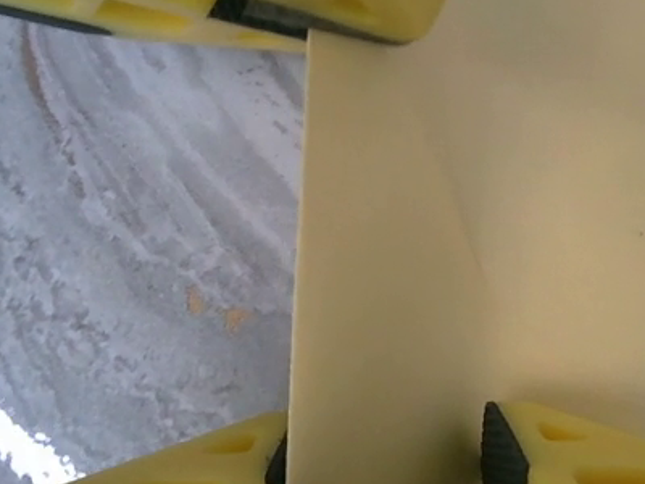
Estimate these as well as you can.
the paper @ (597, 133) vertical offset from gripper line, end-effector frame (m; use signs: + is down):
-0.03
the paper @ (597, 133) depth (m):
0.11
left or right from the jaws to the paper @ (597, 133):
right
